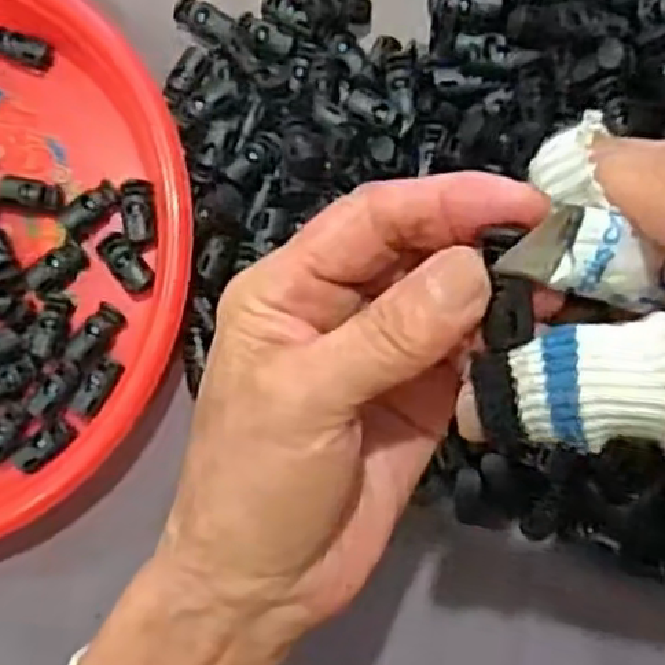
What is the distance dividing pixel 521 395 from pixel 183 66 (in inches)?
10.38

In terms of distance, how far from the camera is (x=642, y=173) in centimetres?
20.3

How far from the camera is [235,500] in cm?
21.7

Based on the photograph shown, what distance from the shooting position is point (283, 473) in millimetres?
213

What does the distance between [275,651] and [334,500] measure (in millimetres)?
57

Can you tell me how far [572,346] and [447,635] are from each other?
0.690 feet

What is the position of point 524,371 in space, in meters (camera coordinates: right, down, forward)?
(0.042, 0.009, 0.210)

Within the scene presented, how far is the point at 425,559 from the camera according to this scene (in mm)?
383

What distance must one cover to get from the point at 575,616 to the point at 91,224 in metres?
0.259

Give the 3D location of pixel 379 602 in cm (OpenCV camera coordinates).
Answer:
(1.9, 11.1, 38.3)

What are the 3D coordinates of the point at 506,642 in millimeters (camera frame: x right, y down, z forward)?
(70, 126, 378)

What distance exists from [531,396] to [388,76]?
219 mm

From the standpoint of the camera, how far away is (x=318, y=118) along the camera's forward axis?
38.8 centimetres

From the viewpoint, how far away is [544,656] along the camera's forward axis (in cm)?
37.5

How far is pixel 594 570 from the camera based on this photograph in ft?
1.231

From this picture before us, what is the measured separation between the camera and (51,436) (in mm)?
393

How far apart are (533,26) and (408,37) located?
0.201 feet

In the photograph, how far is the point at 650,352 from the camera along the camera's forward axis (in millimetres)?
200
